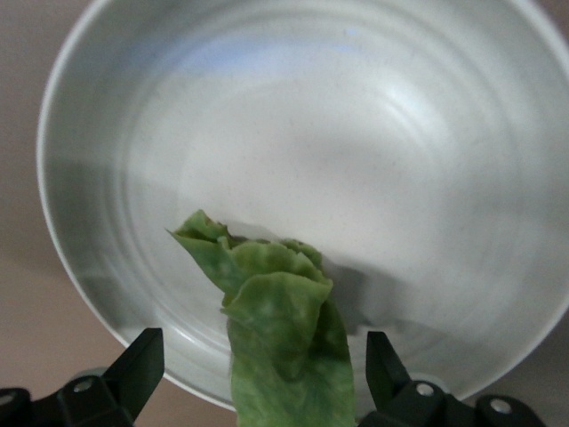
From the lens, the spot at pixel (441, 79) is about 11 cm away.
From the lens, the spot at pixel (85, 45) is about 11 cm away.
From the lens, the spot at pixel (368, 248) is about 14 cm away.
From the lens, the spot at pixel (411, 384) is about 11 cm away.
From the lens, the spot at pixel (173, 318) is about 17 cm away.
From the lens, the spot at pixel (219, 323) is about 17 cm away.
